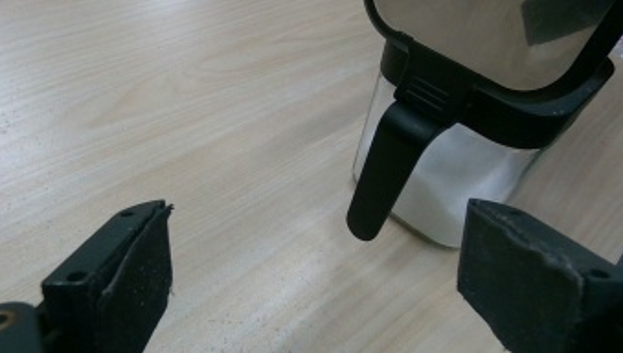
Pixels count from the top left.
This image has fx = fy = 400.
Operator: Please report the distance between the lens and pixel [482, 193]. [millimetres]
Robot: 171
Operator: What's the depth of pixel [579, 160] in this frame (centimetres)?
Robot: 26.3
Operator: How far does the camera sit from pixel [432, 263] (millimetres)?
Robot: 189
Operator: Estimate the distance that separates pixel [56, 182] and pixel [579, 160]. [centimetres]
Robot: 30.6
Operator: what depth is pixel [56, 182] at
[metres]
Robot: 0.189
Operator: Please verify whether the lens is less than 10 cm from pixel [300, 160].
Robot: No.
